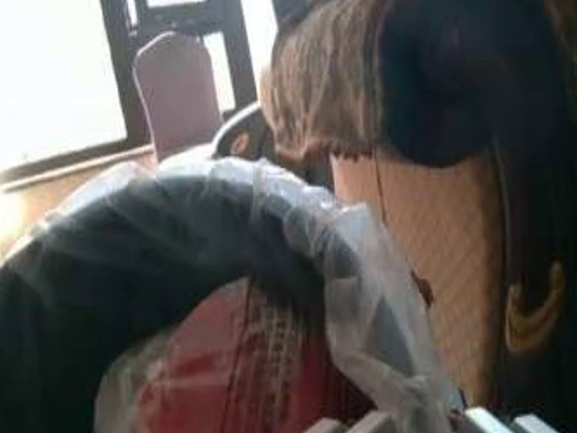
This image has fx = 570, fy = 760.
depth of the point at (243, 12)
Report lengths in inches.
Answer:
About 132.1in.
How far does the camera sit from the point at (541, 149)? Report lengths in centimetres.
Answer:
About 75.0cm.
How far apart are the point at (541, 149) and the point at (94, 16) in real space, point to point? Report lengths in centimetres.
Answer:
About 296.8cm.
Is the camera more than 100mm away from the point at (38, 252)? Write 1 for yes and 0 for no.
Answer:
1
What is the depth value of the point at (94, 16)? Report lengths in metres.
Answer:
About 3.269m.
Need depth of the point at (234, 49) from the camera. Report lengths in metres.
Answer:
About 3.369m.
